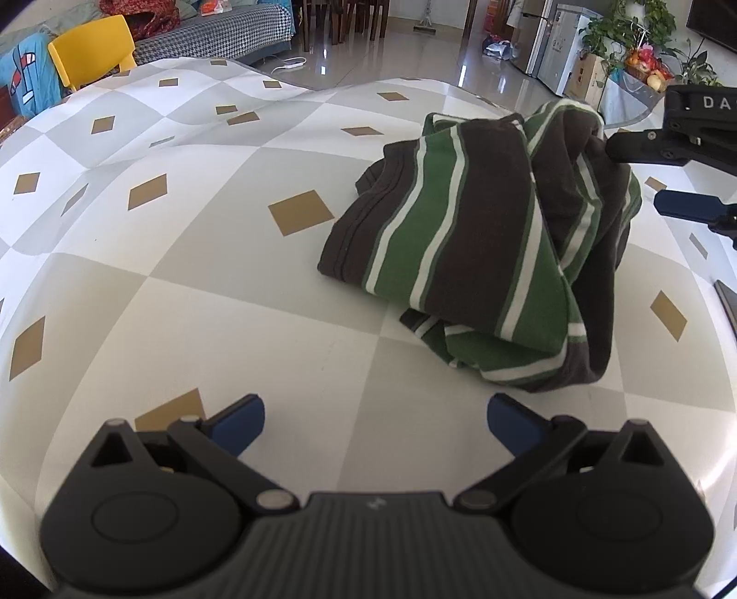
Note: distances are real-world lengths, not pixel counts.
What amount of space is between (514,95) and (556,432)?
2365mm

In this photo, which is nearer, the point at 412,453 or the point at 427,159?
the point at 412,453

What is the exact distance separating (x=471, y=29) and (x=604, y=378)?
16.212 ft

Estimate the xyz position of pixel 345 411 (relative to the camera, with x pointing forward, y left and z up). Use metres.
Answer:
(0.170, 0.015, -0.047)

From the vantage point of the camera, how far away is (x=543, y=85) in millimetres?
1978

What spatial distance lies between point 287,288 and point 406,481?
136 mm

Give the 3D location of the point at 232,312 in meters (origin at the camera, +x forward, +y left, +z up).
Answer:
(0.200, 0.089, 0.004)

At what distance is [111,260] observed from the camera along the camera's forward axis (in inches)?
8.50

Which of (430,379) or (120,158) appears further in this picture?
(120,158)

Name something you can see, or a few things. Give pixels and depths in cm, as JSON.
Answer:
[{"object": "checked table mat", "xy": [194, 285], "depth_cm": 20.9}]

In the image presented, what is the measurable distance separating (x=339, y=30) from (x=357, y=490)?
2.88 m

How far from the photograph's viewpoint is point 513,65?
235.7 centimetres

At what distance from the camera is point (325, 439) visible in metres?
0.16

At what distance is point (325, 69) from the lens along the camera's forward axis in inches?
58.07

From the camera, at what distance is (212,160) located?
303 mm

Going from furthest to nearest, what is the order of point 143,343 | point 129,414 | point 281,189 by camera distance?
point 281,189, point 143,343, point 129,414

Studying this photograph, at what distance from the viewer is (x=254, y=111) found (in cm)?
40.8

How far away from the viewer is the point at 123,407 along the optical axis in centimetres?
15.2
